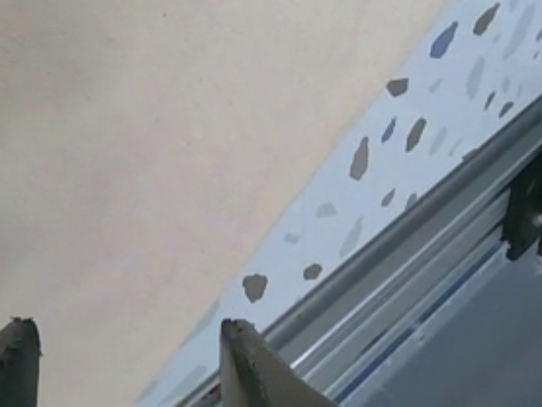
[request] What's the distance from my viewpoint to point (292, 294)? (Unit: cm)
[reply] about 32.7cm
[request] Determine whether point (462, 406) is positioned at a distance of less than 25cm from the camera. Yes or no?
[reply] no
[request] Estimate the camera's range to point (304, 16). (Unit: cm)
[reply] about 23.9cm
[request] Quick check: how far is point (470, 106) from point (462, 406)? (Unit: cm)
[reply] about 32.0cm
[request] Check if point (470, 106) is closer to camera than point (12, 135). Yes or no?
[reply] no
